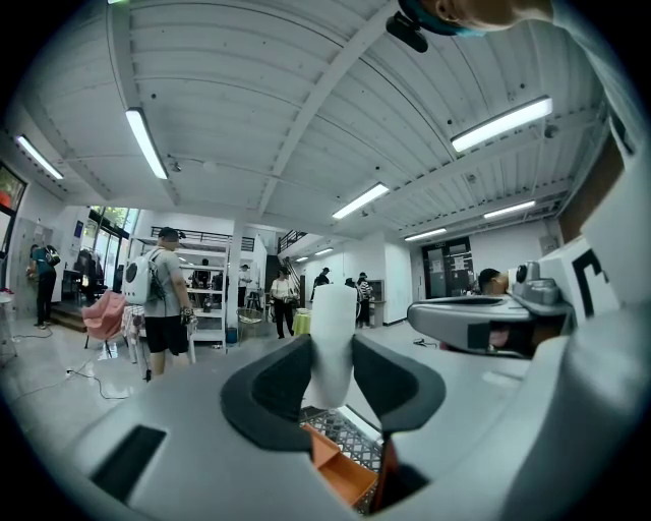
the surface at (201, 152)/the surface at (301, 217) farther from lens:
the surface at (301, 217)
viewer distance to the surface at (222, 352):
201 cm
the surface at (209, 183) ↔ the surface at (301, 217) distance:
222 cm
the surface at (224, 342) or the surface at (326, 143) in front:
the surface at (326, 143)
